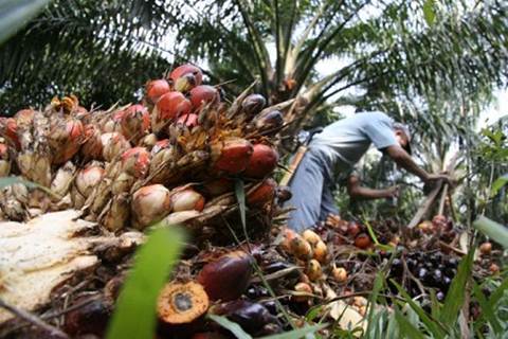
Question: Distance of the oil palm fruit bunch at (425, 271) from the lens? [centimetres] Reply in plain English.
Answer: The distance from the camera to the oil palm fruit bunch at (425, 271) is 432.1 centimetres.

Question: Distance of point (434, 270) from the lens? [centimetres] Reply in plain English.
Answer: The distance from the camera to point (434, 270) is 433.2 centimetres.

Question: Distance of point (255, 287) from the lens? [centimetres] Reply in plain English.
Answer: The distance from the camera to point (255, 287) is 318.0 centimetres.

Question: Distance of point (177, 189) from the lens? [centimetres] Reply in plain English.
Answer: The distance from the camera to point (177, 189) is 325.2 centimetres.

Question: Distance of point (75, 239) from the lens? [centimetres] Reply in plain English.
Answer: The distance from the camera to point (75, 239) is 310.0 centimetres.

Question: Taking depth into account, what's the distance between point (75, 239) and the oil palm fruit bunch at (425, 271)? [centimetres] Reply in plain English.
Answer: The distance from point (75, 239) to the oil palm fruit bunch at (425, 271) is 189.2 centimetres.

